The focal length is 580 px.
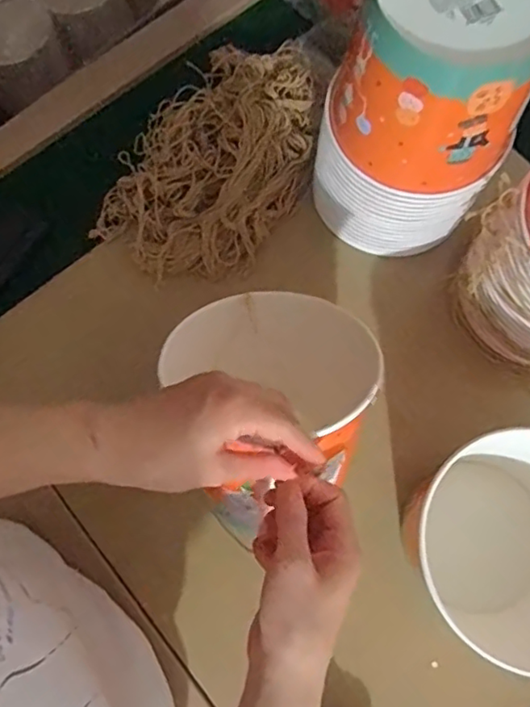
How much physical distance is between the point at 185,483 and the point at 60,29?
1.053 metres

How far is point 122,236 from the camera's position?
61.0 centimetres

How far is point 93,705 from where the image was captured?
1.010ft

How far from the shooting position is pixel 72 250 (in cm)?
61.0

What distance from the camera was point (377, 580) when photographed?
536mm

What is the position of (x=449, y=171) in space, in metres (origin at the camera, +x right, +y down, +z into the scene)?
(0.148, -0.146, 0.462)

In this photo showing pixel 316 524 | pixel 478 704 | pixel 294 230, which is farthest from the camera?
pixel 294 230

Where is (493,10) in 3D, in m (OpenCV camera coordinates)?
(0.153, -0.230, 0.384)

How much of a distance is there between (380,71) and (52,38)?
90.7 cm

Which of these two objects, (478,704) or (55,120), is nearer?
(478,704)

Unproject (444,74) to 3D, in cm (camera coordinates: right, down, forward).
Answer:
(11.7, -18.2, 37.5)

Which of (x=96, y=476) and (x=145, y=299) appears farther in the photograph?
(x=145, y=299)

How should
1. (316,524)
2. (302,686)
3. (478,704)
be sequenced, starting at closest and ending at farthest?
(302,686) → (316,524) → (478,704)

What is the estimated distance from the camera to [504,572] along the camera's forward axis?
54.5cm

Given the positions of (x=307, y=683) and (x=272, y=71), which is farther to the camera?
(x=272, y=71)

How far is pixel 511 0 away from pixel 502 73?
0.058 metres

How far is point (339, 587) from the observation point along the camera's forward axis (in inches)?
13.26

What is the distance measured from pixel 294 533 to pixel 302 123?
1.515ft

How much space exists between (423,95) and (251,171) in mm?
232

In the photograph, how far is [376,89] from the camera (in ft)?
1.356

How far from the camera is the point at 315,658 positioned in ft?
1.057

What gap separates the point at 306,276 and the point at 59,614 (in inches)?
15.35

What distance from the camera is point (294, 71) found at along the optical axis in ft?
2.041
